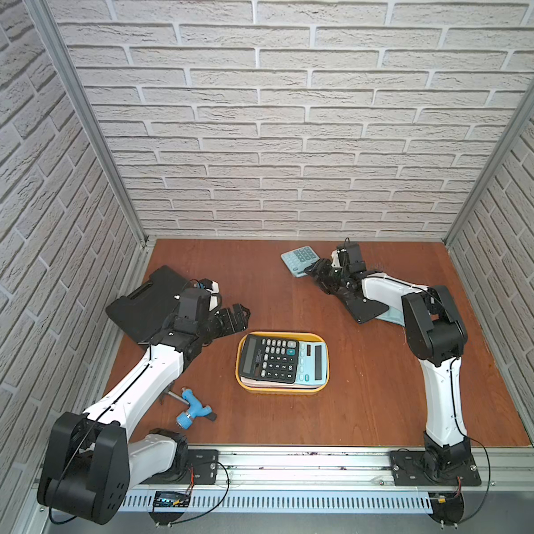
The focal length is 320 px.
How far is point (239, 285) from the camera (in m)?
1.095
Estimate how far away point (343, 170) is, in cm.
104.9
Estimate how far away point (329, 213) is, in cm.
118.4
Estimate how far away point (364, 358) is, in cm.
93.3
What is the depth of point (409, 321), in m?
0.613
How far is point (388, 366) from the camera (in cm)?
92.6
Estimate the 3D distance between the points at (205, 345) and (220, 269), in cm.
43.9
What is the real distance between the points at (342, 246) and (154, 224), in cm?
74.3
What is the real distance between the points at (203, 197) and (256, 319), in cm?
46.8
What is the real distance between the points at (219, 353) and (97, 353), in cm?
38.3
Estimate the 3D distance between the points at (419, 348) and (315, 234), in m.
0.719
